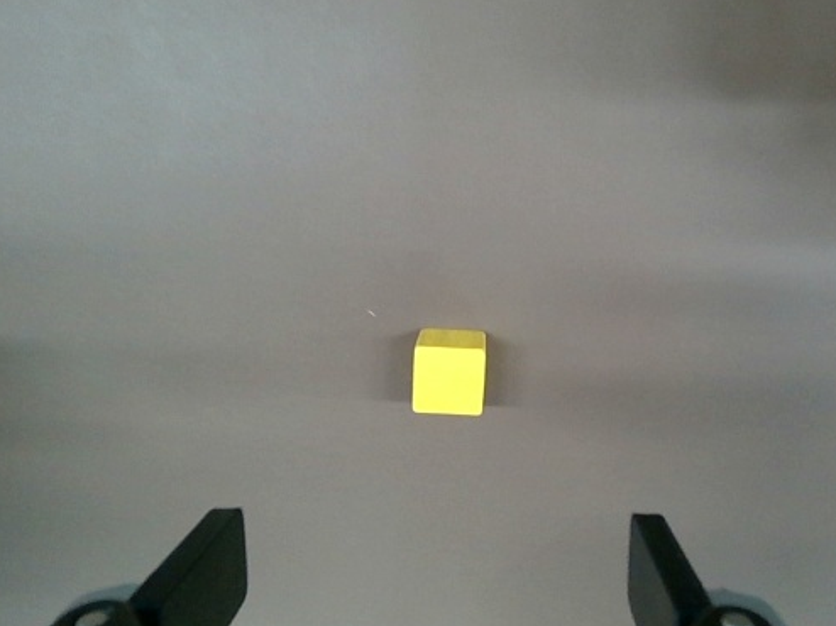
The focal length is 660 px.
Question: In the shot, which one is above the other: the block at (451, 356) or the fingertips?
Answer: In the shot, the block at (451, 356) is above the fingertips.

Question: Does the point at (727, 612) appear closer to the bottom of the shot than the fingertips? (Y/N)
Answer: Y.

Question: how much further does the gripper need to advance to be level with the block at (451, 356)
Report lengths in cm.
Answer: The block at (451, 356) is 28.7 cm ahead.

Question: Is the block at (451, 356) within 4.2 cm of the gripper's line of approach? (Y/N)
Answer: Y

